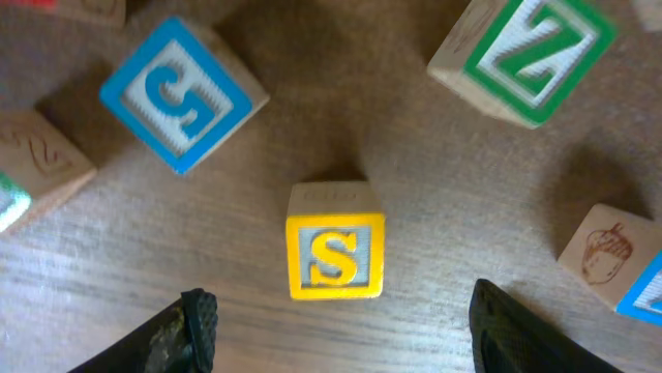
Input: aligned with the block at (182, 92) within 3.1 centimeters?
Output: nope
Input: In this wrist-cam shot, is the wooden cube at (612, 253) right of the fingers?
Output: yep
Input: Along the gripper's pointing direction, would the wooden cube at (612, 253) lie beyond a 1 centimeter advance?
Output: yep
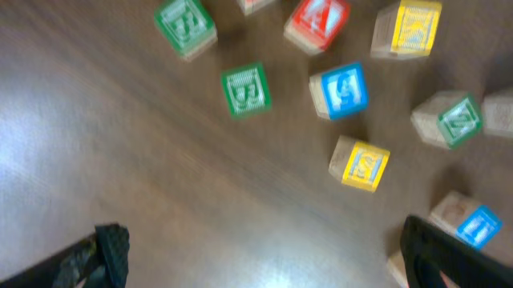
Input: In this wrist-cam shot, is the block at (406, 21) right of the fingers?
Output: yep
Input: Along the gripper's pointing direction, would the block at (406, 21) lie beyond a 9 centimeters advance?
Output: yep
